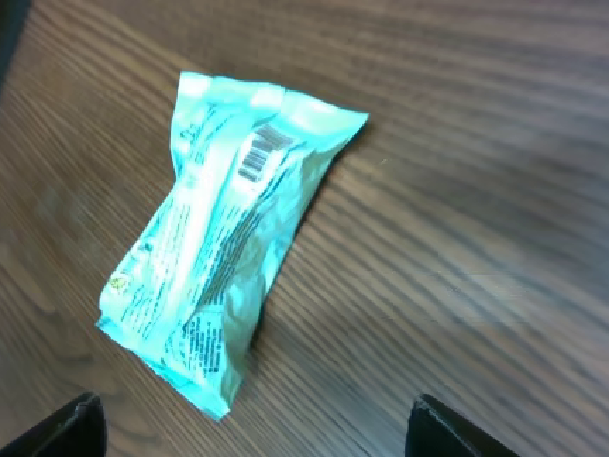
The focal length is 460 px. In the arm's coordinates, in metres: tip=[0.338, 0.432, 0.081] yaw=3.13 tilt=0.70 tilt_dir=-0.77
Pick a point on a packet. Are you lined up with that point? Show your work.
Packet: pixel (260, 136)
Where the gripper would land if lowered straight down: (375, 353)
Error right in the image ≈ -0.033 m
Error up in the image ≈ 0.078 m
Image right, in the arm's axes = (cos(yaw), sin(yaw)) = (cos(3.13), sin(3.13)) = (-1.000, 0.012)
Image up, in the arm's axes = (-sin(yaw), cos(yaw)) = (-0.012, -1.000)
Move = error right × image right + error up × image up = -0.033 × (-1.000, 0.012) + 0.078 × (-0.012, -1.000) = (0.032, -0.078) m
New position = tip + move = (0.338, 0.432) + (0.032, -0.078) = (0.370, 0.354) m
Distance to move = √(0.032² + (-0.078)²) = 0.084 m
Lined up (within 0.02 m)? 0.084 ≥ 0.02, so no
